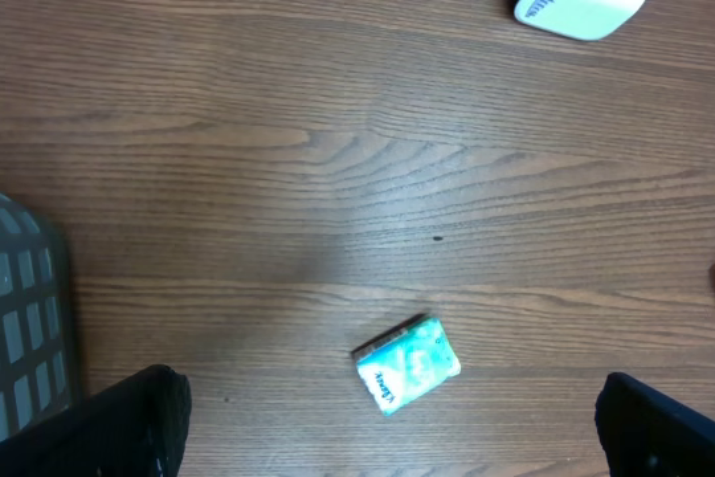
Query: Relative to the gripper, how far over to the left or right is the grey gridded bin seen at (x=1, y=318)? Use meters. Format: JSON Positive means right.
Result: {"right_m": -0.200}
Query: Tell me whether the jaws would still fall short of the grey gridded bin seen at (x=1, y=318) once pushed 0.082 m along their axis. Format: JSON
Result: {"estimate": true}
